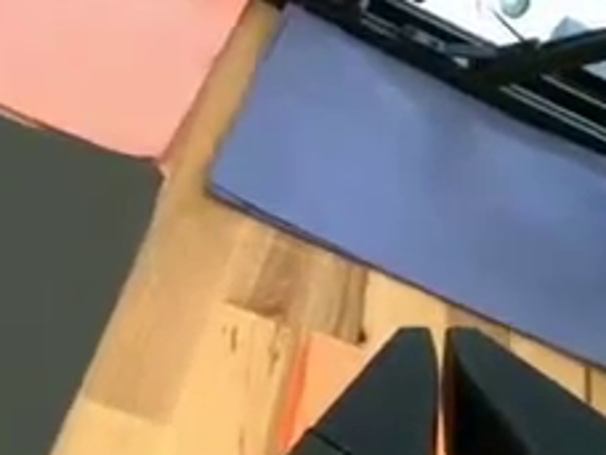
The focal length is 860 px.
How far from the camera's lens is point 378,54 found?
0.68 metres

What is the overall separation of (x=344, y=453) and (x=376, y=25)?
0.64 m

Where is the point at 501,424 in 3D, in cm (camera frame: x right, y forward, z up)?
(1.8, 7.7, -1.8)

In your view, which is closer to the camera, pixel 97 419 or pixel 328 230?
pixel 97 419

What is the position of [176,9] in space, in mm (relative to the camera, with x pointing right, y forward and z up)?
(-88, 611, 154)

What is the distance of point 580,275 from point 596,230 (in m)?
0.06

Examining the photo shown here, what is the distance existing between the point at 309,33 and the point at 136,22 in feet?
0.46

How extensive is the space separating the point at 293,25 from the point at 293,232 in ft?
0.73

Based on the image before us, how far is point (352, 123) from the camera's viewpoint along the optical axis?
23.65 inches

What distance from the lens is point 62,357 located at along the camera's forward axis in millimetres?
389

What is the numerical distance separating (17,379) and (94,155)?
0.15m

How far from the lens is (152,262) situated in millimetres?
447

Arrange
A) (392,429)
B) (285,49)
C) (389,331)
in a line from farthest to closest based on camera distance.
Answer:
(285,49) > (389,331) > (392,429)

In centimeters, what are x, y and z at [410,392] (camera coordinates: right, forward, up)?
(1.0, 8.3, -1.6)

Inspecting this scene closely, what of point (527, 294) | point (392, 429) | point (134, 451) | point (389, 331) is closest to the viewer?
point (392, 429)

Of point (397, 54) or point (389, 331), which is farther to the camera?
point (397, 54)

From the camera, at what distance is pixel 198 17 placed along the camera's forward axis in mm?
614

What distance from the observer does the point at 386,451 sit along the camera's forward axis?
2.77 inches

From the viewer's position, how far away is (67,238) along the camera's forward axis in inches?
17.12

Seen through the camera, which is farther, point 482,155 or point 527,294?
point 482,155

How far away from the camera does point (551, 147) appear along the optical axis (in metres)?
0.69

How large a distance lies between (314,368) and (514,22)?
47.8cm

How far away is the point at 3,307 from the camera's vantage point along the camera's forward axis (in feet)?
1.29
